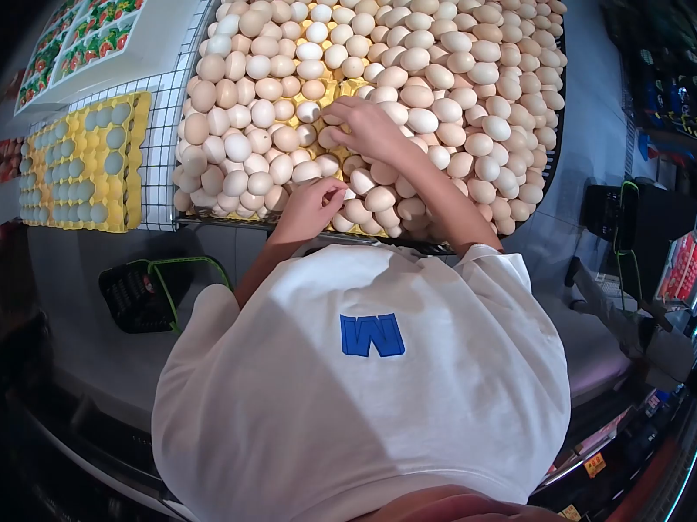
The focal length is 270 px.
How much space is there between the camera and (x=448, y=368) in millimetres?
192

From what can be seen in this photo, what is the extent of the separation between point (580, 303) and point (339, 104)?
253.2 centimetres

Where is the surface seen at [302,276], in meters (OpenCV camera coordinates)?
(-0.047, 0.016, 0.270)

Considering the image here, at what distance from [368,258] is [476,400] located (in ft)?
0.703

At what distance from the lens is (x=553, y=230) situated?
1537 millimetres

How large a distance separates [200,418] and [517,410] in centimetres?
23.7

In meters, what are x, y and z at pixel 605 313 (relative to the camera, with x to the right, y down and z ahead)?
(1.934, 0.390, 1.286)

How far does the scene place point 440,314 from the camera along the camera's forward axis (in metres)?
0.242

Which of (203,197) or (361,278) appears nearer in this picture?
(361,278)

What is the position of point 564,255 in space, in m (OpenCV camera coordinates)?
(1.706, -0.055, 1.605)

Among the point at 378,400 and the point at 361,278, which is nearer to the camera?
the point at 378,400

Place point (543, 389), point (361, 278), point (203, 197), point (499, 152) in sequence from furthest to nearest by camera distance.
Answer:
point (203, 197)
point (499, 152)
point (361, 278)
point (543, 389)

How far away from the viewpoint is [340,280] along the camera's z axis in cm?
29.5

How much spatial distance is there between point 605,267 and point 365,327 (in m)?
2.815

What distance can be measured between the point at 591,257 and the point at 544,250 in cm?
59.6

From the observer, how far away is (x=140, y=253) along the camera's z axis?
50.64 inches

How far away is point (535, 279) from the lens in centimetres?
175.1

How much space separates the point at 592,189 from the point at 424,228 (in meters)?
1.875

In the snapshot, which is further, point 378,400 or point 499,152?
point 499,152

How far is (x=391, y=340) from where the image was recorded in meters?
0.220

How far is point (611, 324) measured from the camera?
126.8 centimetres

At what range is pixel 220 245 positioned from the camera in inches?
54.27

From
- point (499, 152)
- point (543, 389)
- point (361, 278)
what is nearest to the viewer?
point (543, 389)
